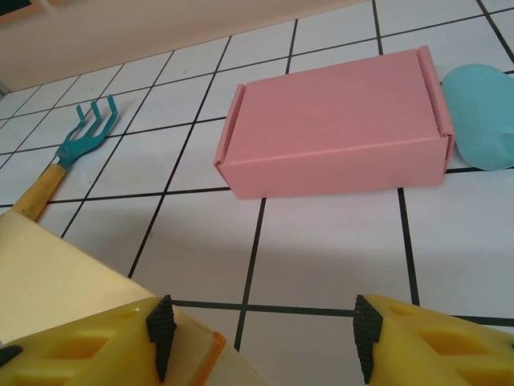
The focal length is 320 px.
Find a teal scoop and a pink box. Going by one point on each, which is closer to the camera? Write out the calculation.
Teal scoop: at (479, 92), depth ≈ 22.9 cm
Pink box: at (363, 125), depth ≈ 20.8 cm
Depths: 20.8 < 22.9
Closer: pink box
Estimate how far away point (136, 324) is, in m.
0.07
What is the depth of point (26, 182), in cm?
38.9
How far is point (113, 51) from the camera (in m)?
0.56
